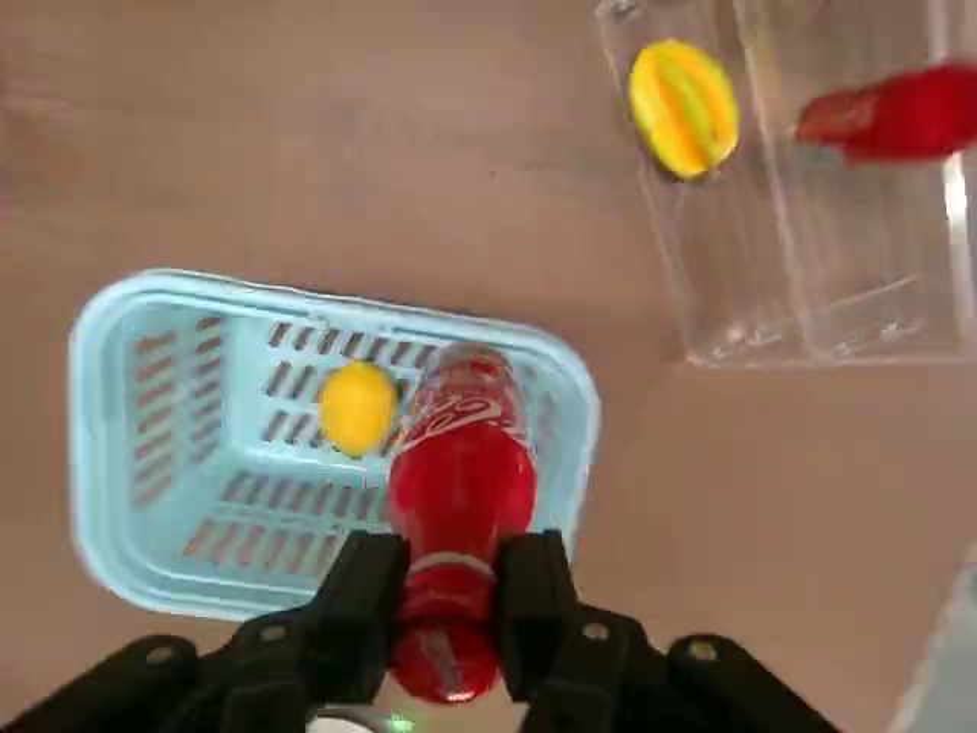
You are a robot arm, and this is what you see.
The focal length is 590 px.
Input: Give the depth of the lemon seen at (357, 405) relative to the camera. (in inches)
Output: Maybe 19.5 in.
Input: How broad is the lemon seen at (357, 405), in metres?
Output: Something like 0.066 m.
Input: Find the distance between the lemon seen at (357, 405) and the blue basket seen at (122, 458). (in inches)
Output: Roughly 6.8 in in a straight line.
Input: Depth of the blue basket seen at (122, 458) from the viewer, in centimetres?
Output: Around 39.0 cm.
